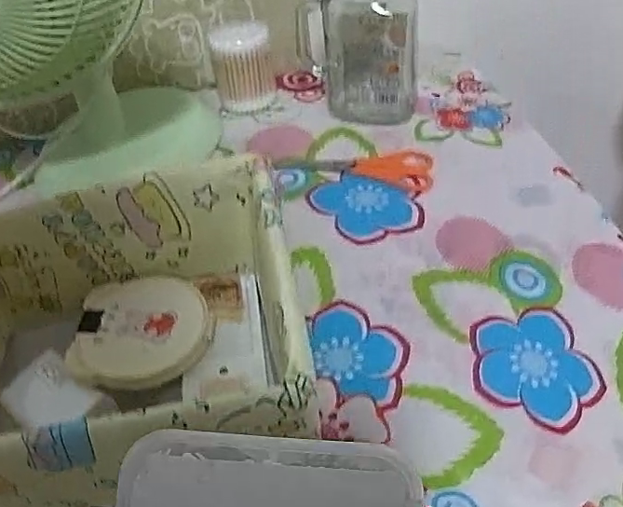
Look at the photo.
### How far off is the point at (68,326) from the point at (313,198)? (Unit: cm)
approx. 19.9 cm

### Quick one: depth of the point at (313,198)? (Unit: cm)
approx. 43.1 cm

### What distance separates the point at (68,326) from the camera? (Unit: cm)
approx. 34.0 cm

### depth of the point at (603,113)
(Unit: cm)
approx. 72.5 cm

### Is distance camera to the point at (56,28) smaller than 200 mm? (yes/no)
no

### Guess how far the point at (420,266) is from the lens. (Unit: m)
approx. 0.372 m

